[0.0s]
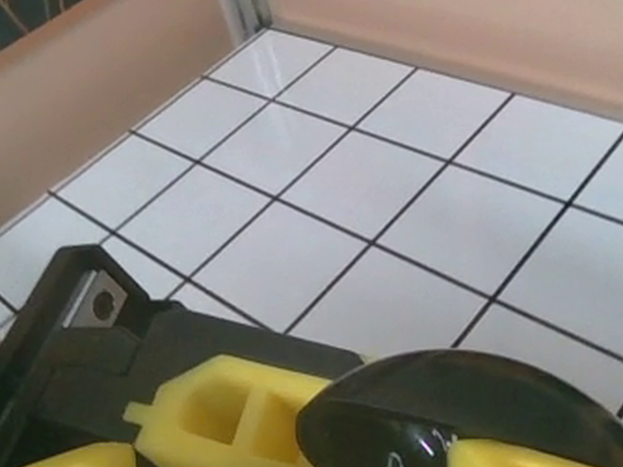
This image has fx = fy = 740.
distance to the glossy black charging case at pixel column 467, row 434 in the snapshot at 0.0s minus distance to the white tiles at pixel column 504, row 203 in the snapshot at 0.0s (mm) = -450
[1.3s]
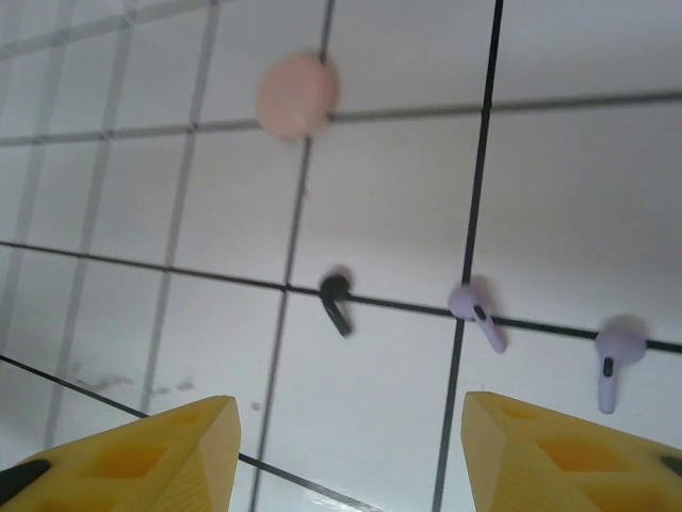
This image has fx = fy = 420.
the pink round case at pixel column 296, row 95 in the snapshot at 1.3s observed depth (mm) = 234
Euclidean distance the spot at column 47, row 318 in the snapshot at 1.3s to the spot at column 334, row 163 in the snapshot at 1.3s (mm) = 284
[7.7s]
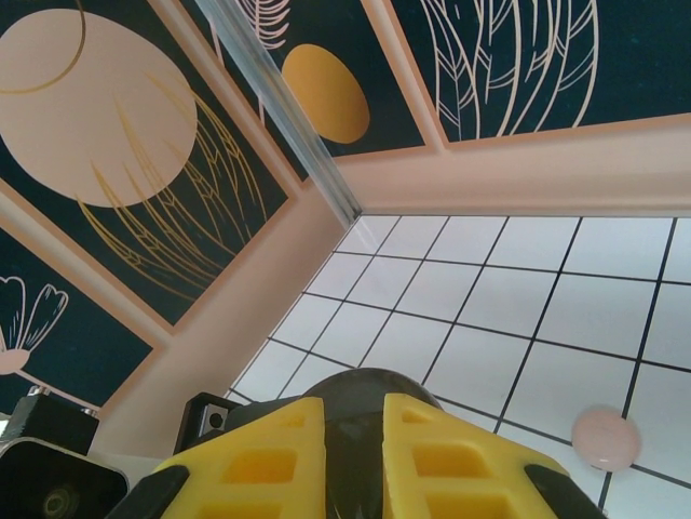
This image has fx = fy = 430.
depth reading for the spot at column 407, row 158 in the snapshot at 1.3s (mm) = 218
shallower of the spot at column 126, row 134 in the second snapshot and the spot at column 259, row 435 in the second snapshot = spot at column 259, row 435 in the second snapshot
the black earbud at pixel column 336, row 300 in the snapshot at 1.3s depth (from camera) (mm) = 221
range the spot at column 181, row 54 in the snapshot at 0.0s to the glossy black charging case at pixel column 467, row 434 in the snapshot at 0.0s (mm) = 773
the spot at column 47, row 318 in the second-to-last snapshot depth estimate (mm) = 347
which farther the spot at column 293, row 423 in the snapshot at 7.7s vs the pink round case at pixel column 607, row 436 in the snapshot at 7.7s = pink round case at pixel column 607, row 436 in the snapshot at 7.7s
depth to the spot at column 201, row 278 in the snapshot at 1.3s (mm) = 273
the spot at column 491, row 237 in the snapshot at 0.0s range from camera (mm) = 519
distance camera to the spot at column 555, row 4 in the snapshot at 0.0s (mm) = 589
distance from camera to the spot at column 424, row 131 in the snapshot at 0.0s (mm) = 618
